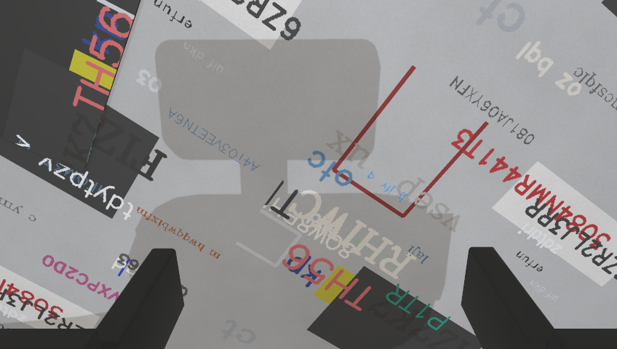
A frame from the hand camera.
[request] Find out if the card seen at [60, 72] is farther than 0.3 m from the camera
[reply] nope
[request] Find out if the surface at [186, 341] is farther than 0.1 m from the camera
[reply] yep
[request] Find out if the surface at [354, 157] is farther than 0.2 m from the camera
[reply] nope
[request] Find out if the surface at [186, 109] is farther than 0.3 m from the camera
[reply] nope
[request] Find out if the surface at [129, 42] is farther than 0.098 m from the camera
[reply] yep
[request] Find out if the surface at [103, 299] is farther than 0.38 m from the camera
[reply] nope
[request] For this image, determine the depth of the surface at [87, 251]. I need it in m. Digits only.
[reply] 0.160
